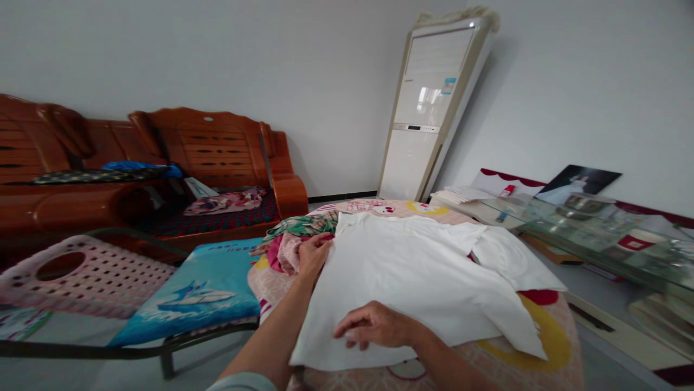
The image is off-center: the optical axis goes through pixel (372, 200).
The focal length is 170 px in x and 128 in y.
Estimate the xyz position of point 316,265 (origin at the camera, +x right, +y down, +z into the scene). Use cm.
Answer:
(-12.9, 19.8, 39.2)

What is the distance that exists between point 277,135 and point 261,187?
1.642 feet

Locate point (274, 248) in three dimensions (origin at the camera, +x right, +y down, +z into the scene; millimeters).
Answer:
(-267, 173, 464)

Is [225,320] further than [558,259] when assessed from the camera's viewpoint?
No

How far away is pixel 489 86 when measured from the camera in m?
1.170

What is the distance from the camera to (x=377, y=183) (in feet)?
6.019

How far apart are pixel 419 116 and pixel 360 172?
0.908 metres

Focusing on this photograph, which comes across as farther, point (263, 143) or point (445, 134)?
point (445, 134)

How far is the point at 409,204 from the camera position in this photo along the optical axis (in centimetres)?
91.1

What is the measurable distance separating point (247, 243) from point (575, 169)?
5.671ft

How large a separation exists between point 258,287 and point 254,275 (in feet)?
0.234

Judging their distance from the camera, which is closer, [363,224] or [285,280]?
[285,280]

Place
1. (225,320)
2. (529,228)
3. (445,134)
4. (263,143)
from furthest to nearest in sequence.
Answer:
1. (445,134)
2. (263,143)
3. (529,228)
4. (225,320)

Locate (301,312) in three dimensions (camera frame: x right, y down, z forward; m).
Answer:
(-0.132, 0.274, 0.316)

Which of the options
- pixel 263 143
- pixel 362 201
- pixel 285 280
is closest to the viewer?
pixel 285 280

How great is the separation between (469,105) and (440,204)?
100.5cm

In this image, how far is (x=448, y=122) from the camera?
4.004 feet

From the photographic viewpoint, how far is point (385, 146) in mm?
1592

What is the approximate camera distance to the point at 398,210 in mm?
836

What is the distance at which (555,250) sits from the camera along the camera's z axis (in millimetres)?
1031

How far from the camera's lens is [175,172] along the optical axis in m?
0.945

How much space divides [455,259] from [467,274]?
0.067 meters

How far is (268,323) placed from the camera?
0.947 feet
